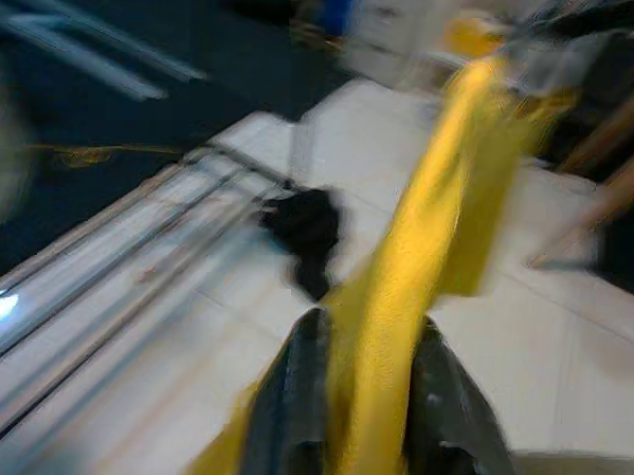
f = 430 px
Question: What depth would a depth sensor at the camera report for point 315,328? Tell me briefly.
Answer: About 8.1 centimeters.

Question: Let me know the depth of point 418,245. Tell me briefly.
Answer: Roughly 8.8 centimeters.

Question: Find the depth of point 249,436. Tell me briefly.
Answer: 6.8 centimeters from the camera.

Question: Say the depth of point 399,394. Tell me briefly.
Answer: Roughly 7.4 centimeters.

